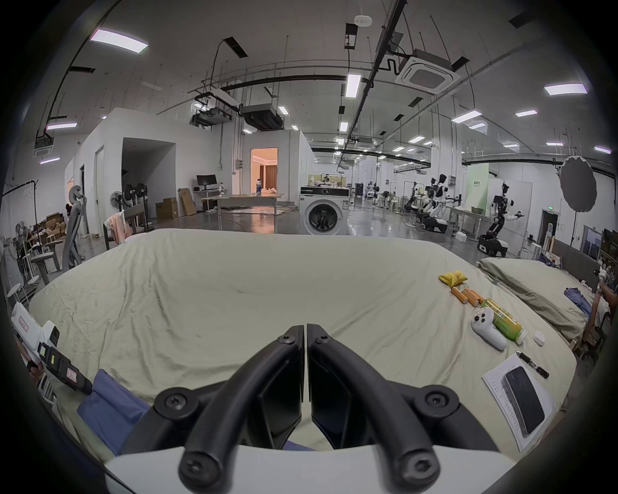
the point at (416, 382) distance from lens (inches)	8.7
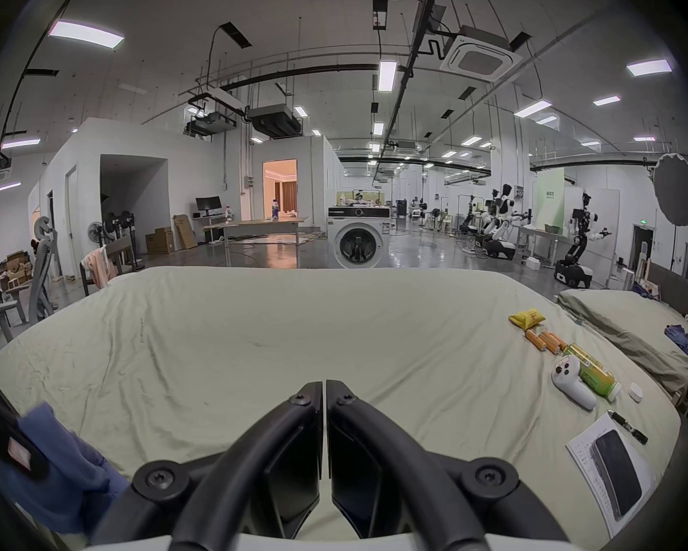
the point at (188, 168) distance from lens (inches)	188.3
